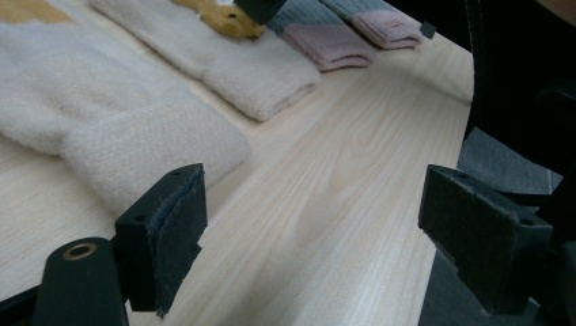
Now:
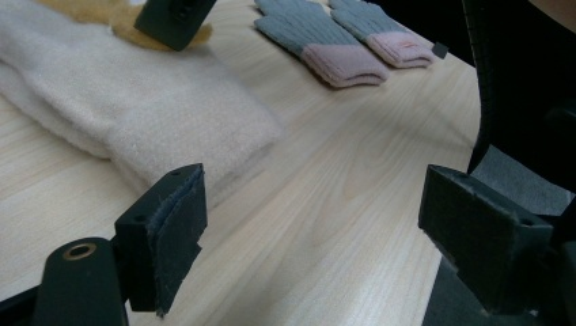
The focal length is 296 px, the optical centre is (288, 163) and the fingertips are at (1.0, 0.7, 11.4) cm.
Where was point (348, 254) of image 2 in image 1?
[337, 253]
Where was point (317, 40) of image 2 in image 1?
[299, 19]
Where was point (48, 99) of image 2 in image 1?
out of view
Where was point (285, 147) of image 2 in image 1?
[266, 137]
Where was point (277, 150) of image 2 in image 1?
[257, 140]
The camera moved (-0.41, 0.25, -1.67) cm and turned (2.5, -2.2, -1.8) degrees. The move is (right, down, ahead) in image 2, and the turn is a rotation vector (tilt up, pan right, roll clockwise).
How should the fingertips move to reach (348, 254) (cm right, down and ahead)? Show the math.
Same point in image 1: (337, 253)
Lens distortion: small
With the camera's turn undone = (337, 253) rotated by (-2.5, 2.2, 1.8) degrees = (346, 270)
Disparity in y = 270 - 254 = 16 px
Pixels from centre = 270 - 163 = 107 px
Depth = (focal length * move down - pixels from centre * move ahead) / disparity = (296 * 0.25 - 107 * (-1.67)) / 16 = (74 - (-178.69)) / 16 = 252.69 / 16 = 15.8 cm
Right of the camera = (x - centre x) * depth / focal length = (348 - 288) * 15.8 / 296 = 3.2 cm
Down from the camera = (y - centre y) * depth / focal length = (254 - 163) * 15.8 / 296 = 4.9 cm
Offset = (right, down, depth) - fingertips = (3.2, 4.9, 15.8) - (1.0, 0.7, 11.4) = (2.2, 4.2, 4.4) cm
Would the fingertips close on that exact spot? no
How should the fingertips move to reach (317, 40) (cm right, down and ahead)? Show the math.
Same point in image 1: (299, 19)
Lens distortion: small
With the camera's turn undone = (299, 19) rotated by (-2.5, 2.2, 1.8) degrees = (314, 35)
Disparity in y = 35 - 40 = -5 px, too small to triangulate
Depth by eye ~ 29.2 cm
Right of the camera = (x - centre x) * depth / focal length = (317 - 288) * 29.2 / 296 = 2.9 cm
Down from the camera = (y - centre y) * depth / focal length = (40 - 163) * 29.2 / 296 = -12.1 cm
Offset = (right, down, depth) - fingertips = (2.9, -12.1, 29.2) - (1.0, 0.7, 11.4) = (1.9, -12.8, 17.8) cm
Would the fingertips close on that exact spot? no
